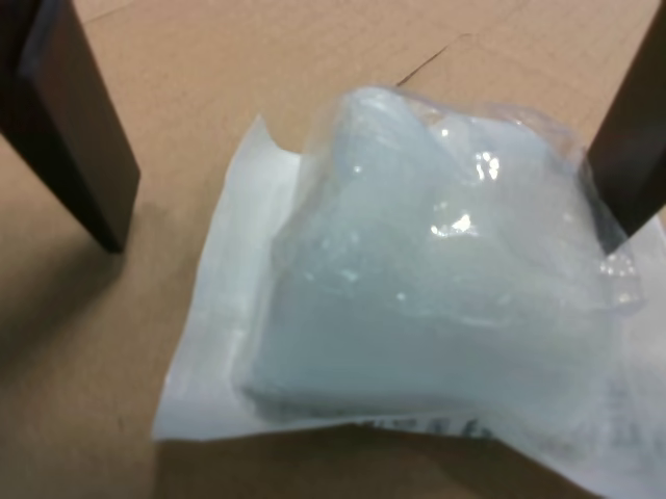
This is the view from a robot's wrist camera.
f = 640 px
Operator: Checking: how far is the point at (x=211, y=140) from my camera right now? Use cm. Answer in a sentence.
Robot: The distance from the camera to the point at (x=211, y=140) is 14.3 centimeters.
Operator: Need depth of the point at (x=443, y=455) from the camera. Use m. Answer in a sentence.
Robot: The point at (x=443, y=455) lies at roughly 0.100 meters from the camera.
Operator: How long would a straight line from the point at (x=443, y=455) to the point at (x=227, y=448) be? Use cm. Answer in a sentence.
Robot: The point at (x=443, y=455) and the point at (x=227, y=448) are 3.3 centimeters apart.
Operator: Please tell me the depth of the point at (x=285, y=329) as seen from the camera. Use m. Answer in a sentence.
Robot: From the lens, the point at (x=285, y=329) is about 0.096 meters away.
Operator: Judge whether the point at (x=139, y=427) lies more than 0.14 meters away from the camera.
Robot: no
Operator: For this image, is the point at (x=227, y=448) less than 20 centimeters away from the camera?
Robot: yes
